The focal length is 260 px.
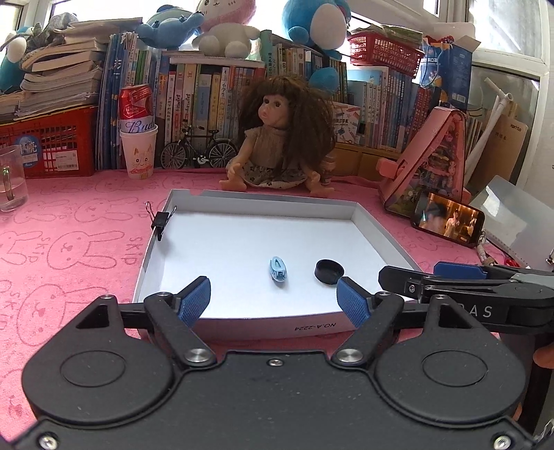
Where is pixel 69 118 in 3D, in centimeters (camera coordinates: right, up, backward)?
(-41.6, 20.1, -36.6)

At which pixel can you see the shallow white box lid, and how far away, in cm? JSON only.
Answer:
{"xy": [381, 239], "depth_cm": 35.2}

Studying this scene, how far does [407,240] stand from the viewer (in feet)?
1.34

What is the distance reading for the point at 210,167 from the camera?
536 millimetres

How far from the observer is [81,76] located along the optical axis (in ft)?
1.10

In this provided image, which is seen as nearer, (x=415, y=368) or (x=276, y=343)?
(x=415, y=368)

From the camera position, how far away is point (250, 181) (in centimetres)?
48.9

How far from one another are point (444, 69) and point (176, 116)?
0.78 m

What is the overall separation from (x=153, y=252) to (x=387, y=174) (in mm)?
460

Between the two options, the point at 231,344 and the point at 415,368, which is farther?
the point at 231,344

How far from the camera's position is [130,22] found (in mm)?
360

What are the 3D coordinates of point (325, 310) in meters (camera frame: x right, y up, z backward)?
(0.050, -0.092, -0.245)

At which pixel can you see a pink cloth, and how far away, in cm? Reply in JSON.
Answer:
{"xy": [69, 249], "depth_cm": 24.1}

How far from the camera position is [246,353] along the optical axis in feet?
0.20

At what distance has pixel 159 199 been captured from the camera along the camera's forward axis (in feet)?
1.29

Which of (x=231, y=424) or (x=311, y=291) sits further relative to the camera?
(x=311, y=291)

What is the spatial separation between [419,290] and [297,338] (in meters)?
0.12

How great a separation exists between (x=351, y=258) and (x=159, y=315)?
289 millimetres

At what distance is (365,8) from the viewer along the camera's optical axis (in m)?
0.57
